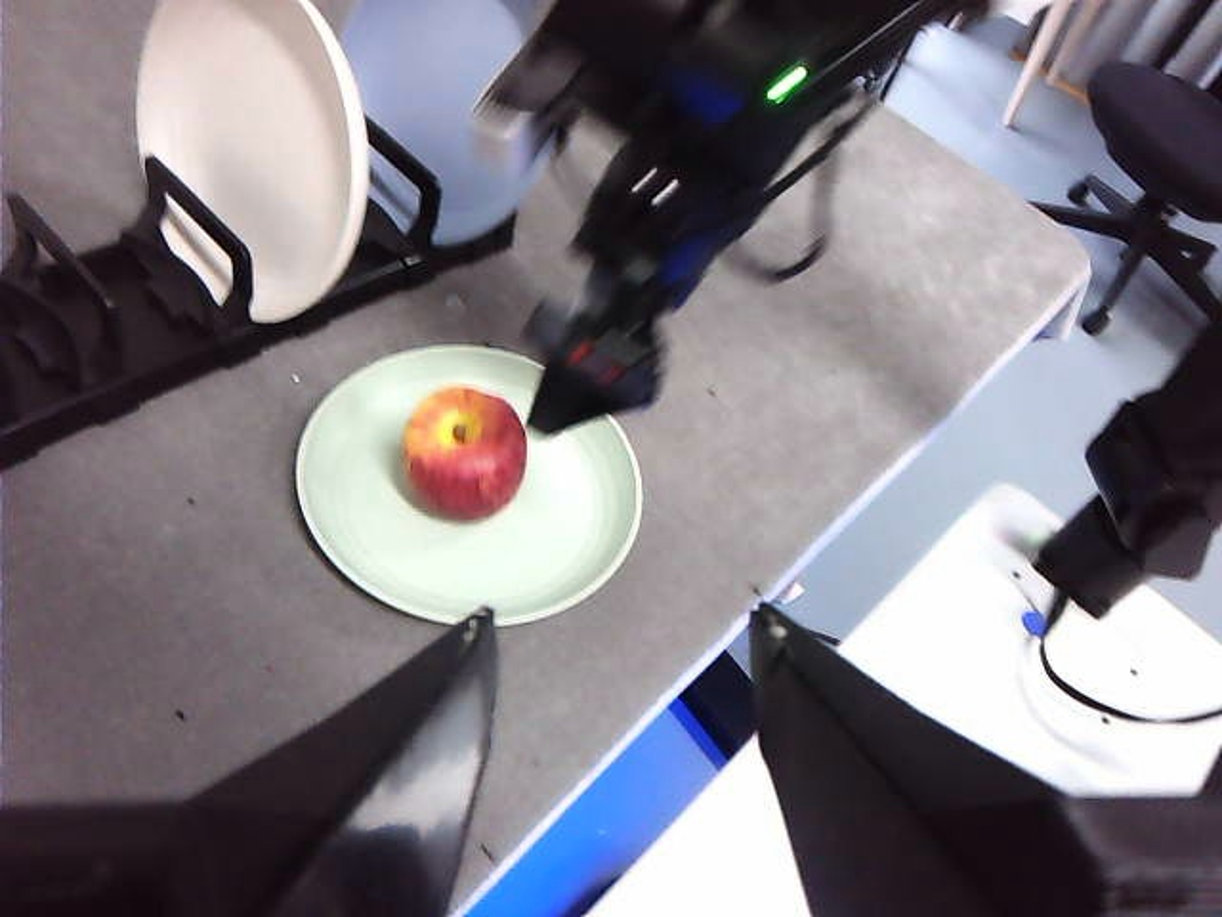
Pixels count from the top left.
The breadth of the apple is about 6.6 cm.
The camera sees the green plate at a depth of 50.2 cm.
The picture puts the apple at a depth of 47.1 cm.
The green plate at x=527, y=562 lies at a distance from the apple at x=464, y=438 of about 8.4 cm.
